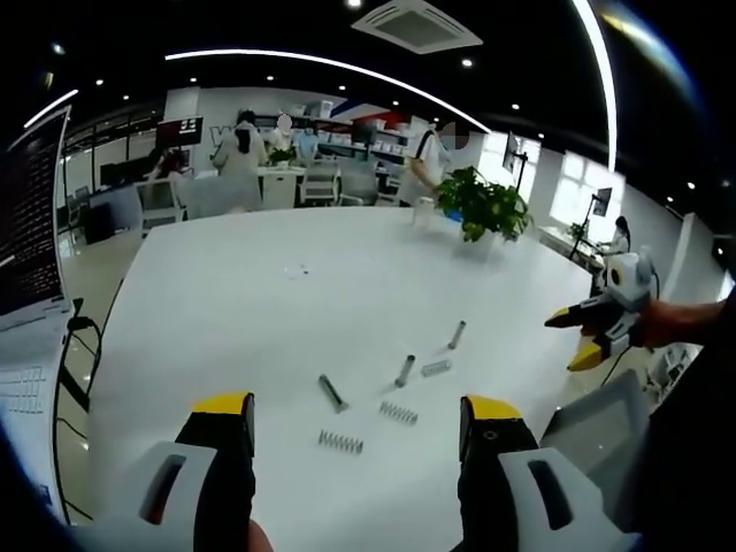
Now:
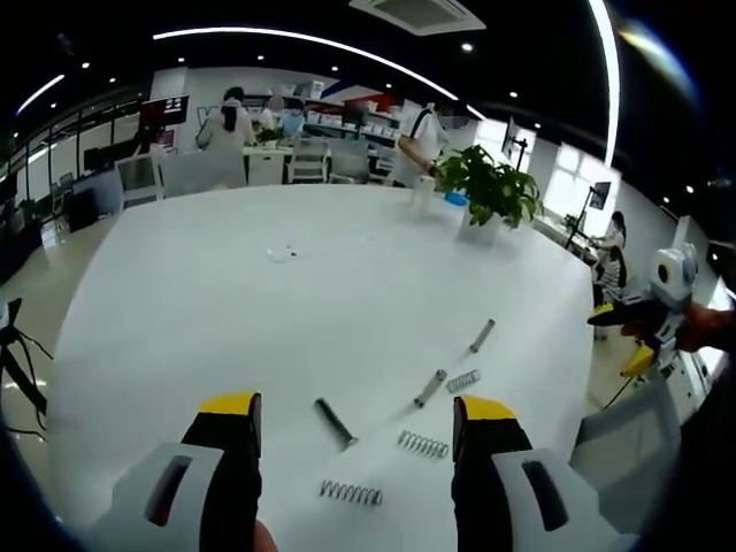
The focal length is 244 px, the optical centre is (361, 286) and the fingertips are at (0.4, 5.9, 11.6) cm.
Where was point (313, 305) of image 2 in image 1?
[320, 310]
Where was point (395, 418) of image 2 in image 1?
[379, 392]
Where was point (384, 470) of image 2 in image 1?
[368, 428]
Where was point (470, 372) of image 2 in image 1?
[443, 361]
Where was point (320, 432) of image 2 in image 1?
[321, 399]
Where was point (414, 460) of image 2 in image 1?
[392, 423]
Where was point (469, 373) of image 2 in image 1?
[442, 362]
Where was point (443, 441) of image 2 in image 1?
[415, 411]
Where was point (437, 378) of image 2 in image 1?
[409, 362]
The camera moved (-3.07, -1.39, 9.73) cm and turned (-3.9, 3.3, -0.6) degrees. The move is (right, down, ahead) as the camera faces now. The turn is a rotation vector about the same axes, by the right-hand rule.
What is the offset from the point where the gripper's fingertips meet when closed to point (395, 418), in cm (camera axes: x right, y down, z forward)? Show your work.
Same point in image 1: (379, 392)
Lens distortion: too large to triangulate
Estimated depth ≈ 22.9 cm
Right of the camera ≈ 3.5 cm
Down from the camera ≈ 13.8 cm
Offset = (right, down, depth) - fingertips = (3.5, 13.8, 22.9) - (0.4, 5.9, 11.6) = (3.1, 7.9, 11.3) cm
Is that point where the fingertips would close? no
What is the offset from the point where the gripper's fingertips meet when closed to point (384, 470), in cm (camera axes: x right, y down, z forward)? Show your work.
Same point in image 1: (368, 428)
Lens distortion: too large to triangulate
Estimated depth ≈ 17.8 cm
Right of the camera ≈ 2.1 cm
Down from the camera ≈ 17.1 cm
Offset = (right, down, depth) - fingertips = (2.1, 17.1, 17.8) - (0.4, 5.9, 11.6) = (1.7, 11.2, 6.2) cm
Is that point where the fingertips would close? no
